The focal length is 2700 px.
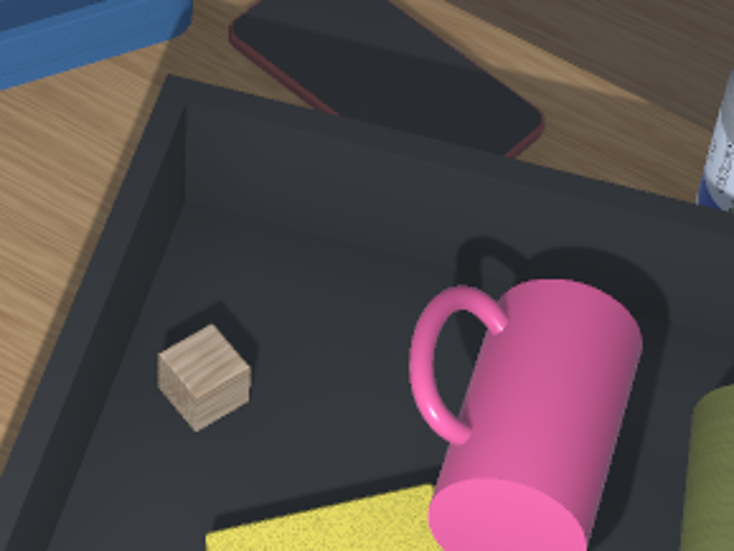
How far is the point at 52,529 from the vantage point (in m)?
1.131

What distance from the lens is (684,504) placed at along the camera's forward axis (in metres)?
1.127

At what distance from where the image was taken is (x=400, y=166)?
3.880 feet

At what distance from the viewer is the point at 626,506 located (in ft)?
3.816

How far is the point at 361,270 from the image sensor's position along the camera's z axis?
122.7cm

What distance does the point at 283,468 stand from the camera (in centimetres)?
116.3

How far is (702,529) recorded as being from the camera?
110.1cm

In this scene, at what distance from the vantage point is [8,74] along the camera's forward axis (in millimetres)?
1273

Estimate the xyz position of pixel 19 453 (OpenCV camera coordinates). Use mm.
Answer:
(-139, 71, 1075)

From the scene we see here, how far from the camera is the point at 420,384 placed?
1.089 m
